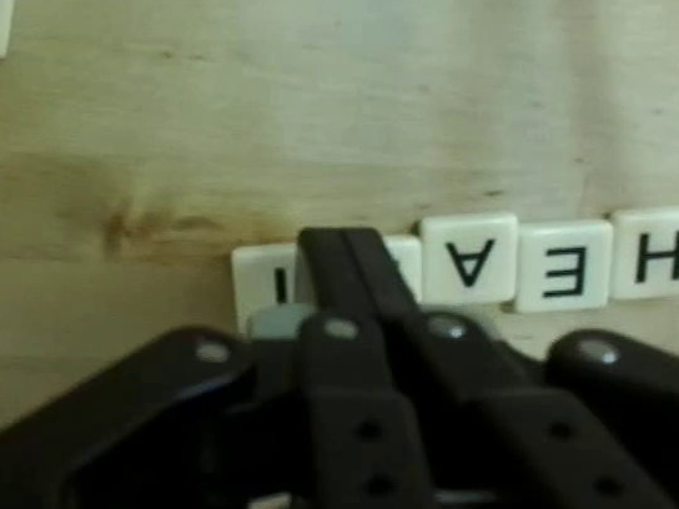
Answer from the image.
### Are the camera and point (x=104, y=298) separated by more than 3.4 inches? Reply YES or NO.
YES

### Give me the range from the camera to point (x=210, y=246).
7.3 inches

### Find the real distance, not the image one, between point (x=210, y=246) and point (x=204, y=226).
0.2 inches

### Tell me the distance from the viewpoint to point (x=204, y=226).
7.2 inches

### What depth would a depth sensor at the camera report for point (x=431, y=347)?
5.1 inches

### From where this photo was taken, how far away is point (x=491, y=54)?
7.0 inches

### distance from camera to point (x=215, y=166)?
7.0 inches

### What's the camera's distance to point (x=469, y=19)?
6.9 inches

